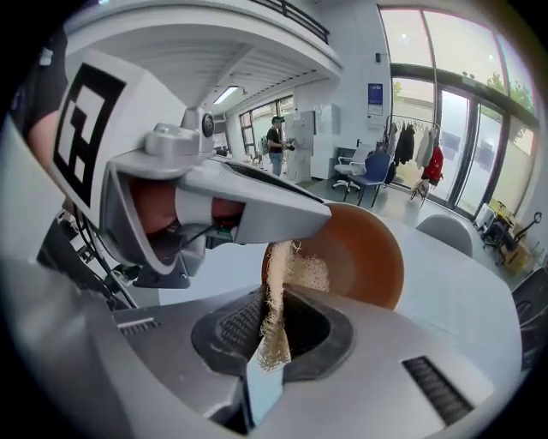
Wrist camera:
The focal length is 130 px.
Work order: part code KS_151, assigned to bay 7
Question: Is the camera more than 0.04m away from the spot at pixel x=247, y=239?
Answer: Yes

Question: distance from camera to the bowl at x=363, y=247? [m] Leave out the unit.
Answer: 0.11

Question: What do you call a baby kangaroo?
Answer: A joey

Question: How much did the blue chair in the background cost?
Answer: The photo doesn't show what the chair cost, so I can't tell.

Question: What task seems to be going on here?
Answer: A hand-held gripper seems to be handling some tan, grainy or bristly material at a brown, rounded container on a table.

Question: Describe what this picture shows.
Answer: A wide-angle view from a gripper shows a brown, rounded container and some tan material over a white table, with chairs, hanging clothes, tall glass doors and a standing person in a bright room behind.

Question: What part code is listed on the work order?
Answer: KS_151

